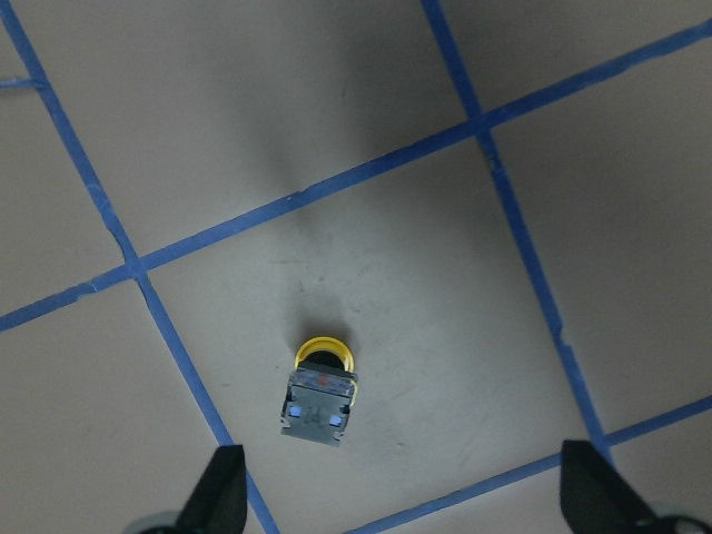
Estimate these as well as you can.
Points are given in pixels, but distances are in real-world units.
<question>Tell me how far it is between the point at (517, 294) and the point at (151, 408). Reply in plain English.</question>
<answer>Around 25.8 cm.</answer>
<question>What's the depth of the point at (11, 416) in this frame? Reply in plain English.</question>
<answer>Close to 35.0 cm.</answer>
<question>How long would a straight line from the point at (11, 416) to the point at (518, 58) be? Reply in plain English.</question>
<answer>Roughly 40.6 cm.</answer>
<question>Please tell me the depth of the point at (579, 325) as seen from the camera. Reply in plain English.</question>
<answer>I'd say 34.5 cm.</answer>
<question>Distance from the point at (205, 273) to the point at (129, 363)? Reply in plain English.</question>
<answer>8.1 cm</answer>
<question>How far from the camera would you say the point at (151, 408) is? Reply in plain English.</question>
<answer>Looks like 35.1 cm.</answer>
